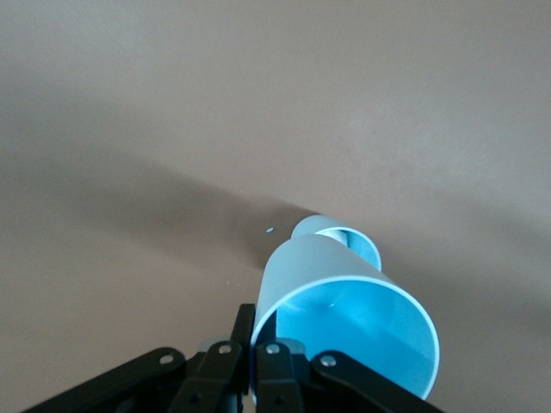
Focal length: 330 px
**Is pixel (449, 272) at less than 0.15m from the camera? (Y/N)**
N

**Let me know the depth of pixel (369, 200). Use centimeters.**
34.6cm

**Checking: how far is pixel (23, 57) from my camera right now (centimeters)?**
29.2cm

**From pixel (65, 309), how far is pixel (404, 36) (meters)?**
0.436m

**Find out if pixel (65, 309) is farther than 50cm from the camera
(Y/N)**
N

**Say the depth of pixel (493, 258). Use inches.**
14.7in

